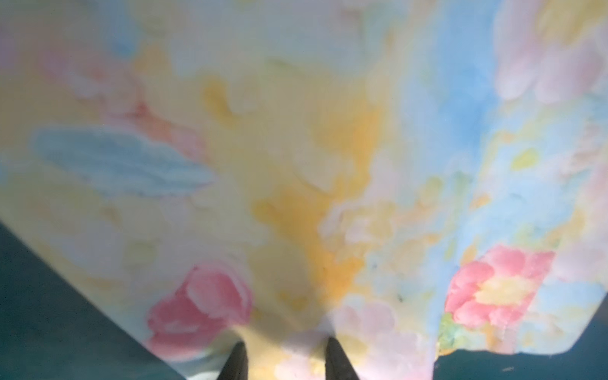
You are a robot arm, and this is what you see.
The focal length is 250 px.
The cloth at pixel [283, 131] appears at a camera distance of 6.8 centimeters.
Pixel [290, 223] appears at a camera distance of 7.8 centimeters.
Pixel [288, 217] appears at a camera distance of 7.8 centimeters.
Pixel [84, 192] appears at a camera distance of 6.2 centimeters.
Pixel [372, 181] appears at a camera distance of 7.8 centimeters.
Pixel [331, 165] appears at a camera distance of 7.4 centimeters.
